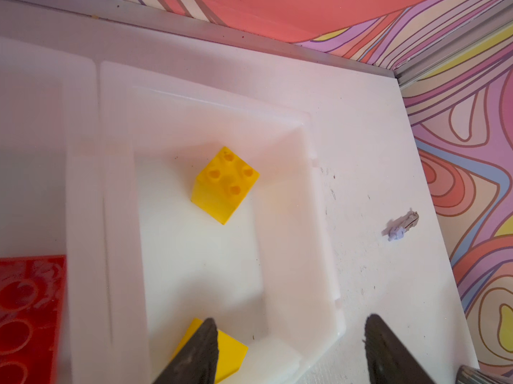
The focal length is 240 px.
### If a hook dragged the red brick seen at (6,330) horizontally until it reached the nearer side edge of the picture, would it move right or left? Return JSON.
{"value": "left"}

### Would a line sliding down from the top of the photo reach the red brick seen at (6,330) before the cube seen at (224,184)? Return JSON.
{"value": "no"}

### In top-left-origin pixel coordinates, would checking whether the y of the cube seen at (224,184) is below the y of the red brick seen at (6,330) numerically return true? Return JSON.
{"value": "yes"}

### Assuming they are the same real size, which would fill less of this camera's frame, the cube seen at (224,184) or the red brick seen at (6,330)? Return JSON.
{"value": "the cube"}

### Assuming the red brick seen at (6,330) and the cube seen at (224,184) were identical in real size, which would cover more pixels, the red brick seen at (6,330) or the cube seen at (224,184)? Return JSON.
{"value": "the red brick"}

